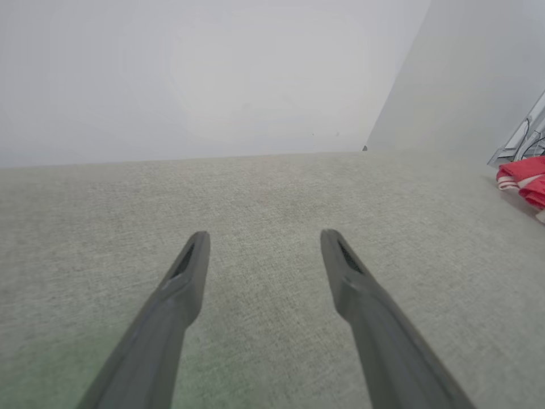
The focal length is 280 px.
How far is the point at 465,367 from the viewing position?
0.14 meters

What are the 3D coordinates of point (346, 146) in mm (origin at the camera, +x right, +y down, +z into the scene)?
(168, -133, 640)

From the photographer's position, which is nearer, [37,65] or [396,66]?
[37,65]

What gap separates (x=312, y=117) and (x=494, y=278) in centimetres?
41.1

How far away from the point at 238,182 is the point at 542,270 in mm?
271

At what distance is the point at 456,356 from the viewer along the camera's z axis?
14.8 centimetres

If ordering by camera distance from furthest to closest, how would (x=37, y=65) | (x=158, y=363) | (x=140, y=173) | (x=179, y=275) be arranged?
(x=37, y=65) > (x=140, y=173) > (x=179, y=275) > (x=158, y=363)

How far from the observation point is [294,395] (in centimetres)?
11.6

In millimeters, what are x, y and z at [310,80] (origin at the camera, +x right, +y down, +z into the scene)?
(67, -220, 488)

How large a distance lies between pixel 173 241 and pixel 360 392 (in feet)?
0.41

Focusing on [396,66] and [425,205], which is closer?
[425,205]

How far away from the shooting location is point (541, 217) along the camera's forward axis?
0.33 meters

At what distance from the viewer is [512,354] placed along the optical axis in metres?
0.16

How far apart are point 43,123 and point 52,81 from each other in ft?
0.18

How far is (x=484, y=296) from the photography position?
7.49 inches

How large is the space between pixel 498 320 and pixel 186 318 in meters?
0.20

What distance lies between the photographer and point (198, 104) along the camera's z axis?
16.13 inches

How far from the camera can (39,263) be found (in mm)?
138

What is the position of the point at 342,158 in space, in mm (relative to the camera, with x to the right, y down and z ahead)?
(88, -58, 353)

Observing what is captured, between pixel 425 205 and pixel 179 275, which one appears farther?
pixel 425 205

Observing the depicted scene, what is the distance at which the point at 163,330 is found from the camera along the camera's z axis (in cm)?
6.6

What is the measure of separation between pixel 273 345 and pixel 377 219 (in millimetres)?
146

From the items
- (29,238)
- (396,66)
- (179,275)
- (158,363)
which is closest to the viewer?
(158,363)
